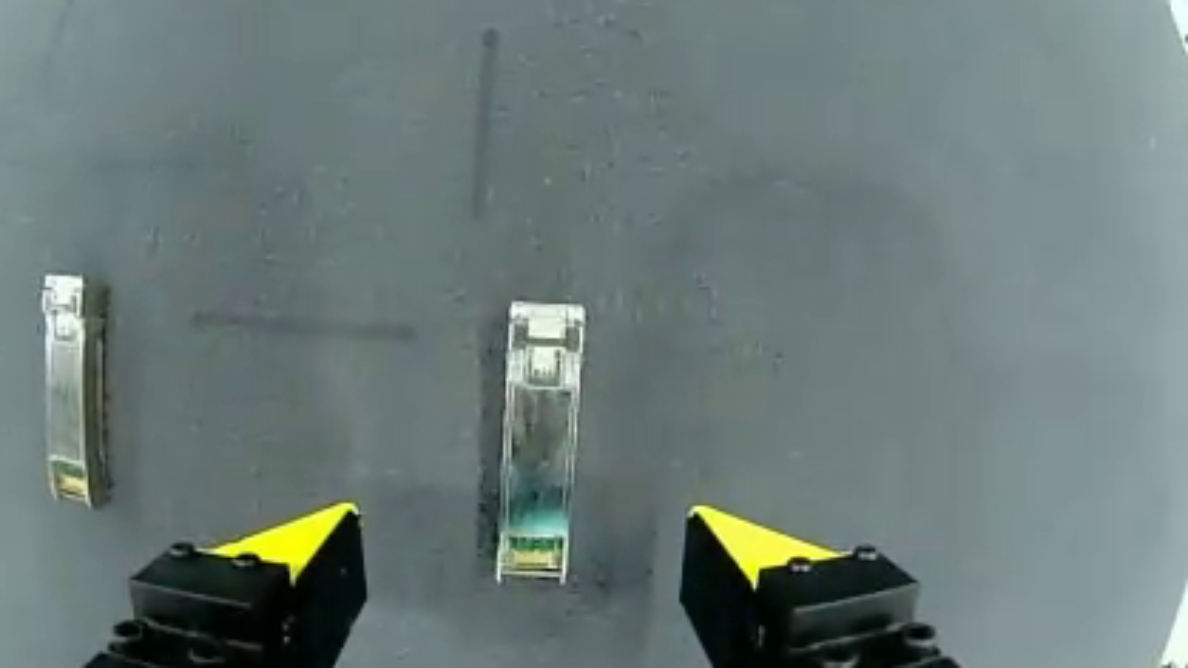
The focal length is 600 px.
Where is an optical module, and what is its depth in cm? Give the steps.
Position in the image: (538, 427)
Edge pixels: (500, 440), (577, 444)
Span in the image = √((577 − 500)² + (444 − 440)²) = 77 px
Physical span ≈ 1.5 cm
Depth = focal length × physical span ÷ span in the image = 600 × 1.5 ÷ 77 = 11.7 cm
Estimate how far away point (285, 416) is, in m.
0.118
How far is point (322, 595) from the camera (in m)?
0.084
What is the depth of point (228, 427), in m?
0.117
